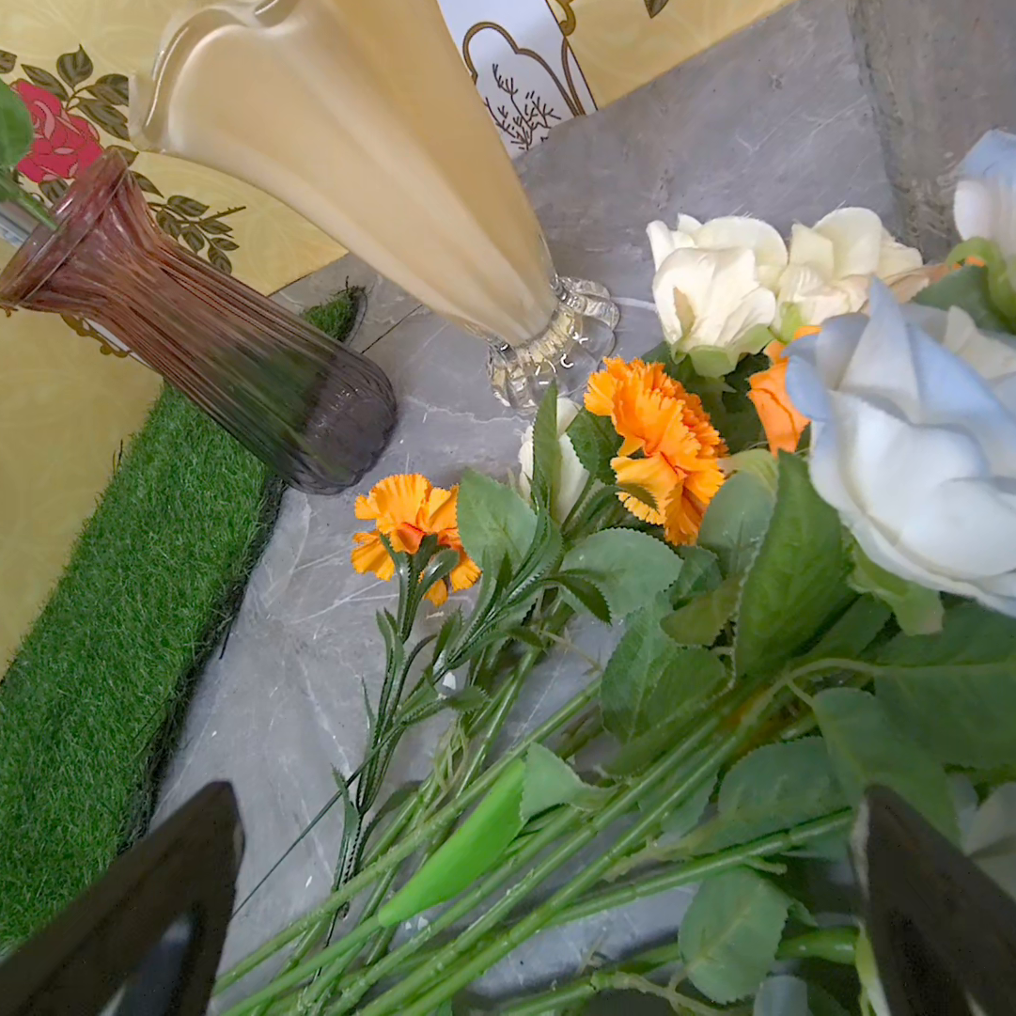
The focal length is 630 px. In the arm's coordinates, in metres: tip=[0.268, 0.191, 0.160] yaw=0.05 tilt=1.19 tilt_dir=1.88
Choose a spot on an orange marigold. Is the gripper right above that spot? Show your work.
Orange marigold: at (667, 465)
Going straight down, the gripper lands at: (796, 893)
Error right in the picture ≈ -0.009 m
Error up in the picture ≈ 0.130 m
Picture right, in the arm's axes = (cos(yaw), sin(yaw)) = (cos(0.05), sin(0.05)) = (0.999, 0.050)
Picture up, in the arm's axes = (-sin(yaw), cos(yaw)) = (-0.050, 0.999)
Move = error right × picture right + error up × picture up = -0.009 × (0.999, 0.050) + 0.130 × (-0.050, 0.999) = (-0.015, 0.129) m
Goal = tip + move = (0.268, 0.191) + (-0.015, 0.129) = (0.253, 0.320) m
Distance to move = √((-0.015)² + 0.129²) = 0.130 m
Lined up (within 0.02 m)? 0.130 ≥ 0.02, so no
